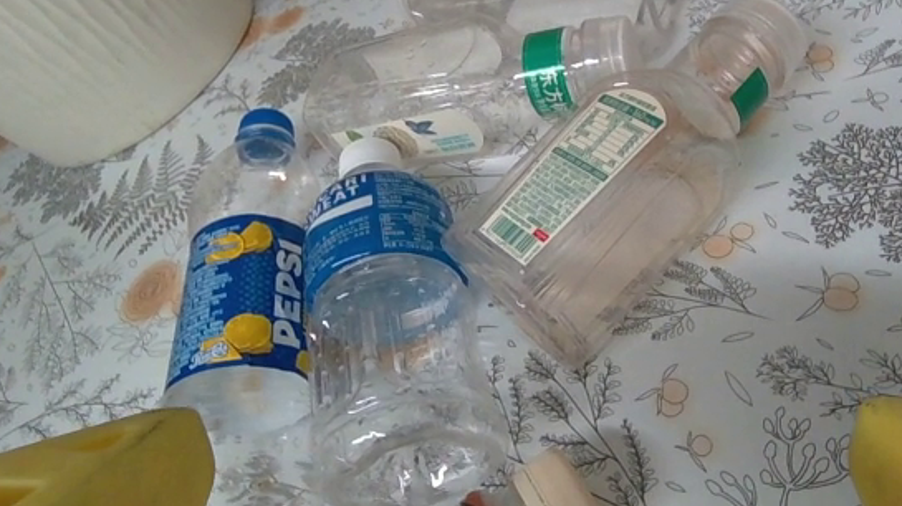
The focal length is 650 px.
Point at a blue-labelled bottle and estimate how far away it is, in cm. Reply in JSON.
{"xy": [409, 437], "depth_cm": 20.1}
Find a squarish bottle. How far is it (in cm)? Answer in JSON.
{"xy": [619, 189], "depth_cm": 21.8}
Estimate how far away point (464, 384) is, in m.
0.219
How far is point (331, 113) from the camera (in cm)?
31.6
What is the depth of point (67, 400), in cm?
34.6
